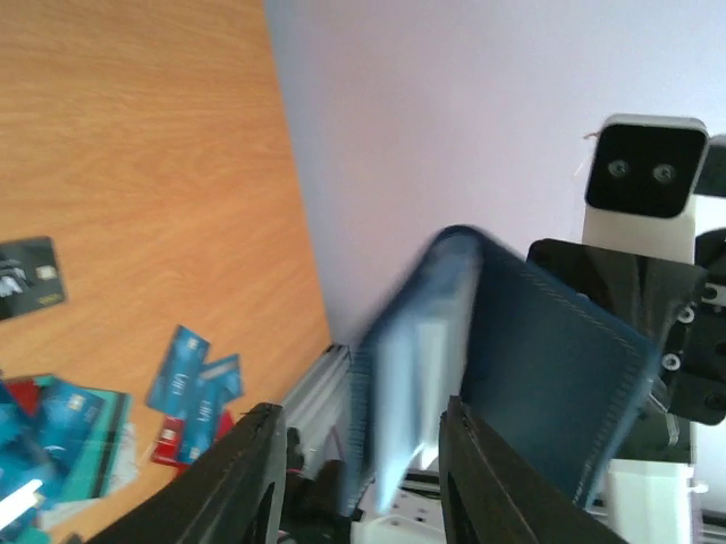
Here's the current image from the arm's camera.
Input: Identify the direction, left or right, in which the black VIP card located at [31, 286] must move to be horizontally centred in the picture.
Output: Right.
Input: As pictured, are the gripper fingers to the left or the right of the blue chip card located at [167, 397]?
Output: Right.
